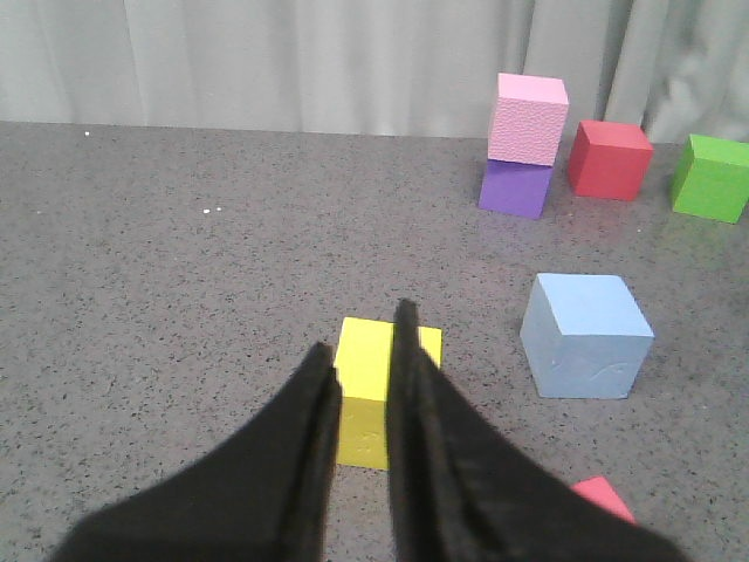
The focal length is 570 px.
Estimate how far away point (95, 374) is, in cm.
38.3
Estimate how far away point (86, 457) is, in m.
0.33
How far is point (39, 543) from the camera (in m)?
0.29
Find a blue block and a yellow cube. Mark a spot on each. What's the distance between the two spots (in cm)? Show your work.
Blue block: at (586, 334), depth ≈ 35.2 cm
Yellow cube: at (363, 356), depth ≈ 32.4 cm
Difference in the image plane ≈ 13.6 cm
Depth difference = 35.2 - 32.4 = 2.8 cm
Straight-line distance = sqrt(difference in the image plane^2 + depth difference^2) = sqrt(13.6^2 + 2.8^2) = 13.9 cm
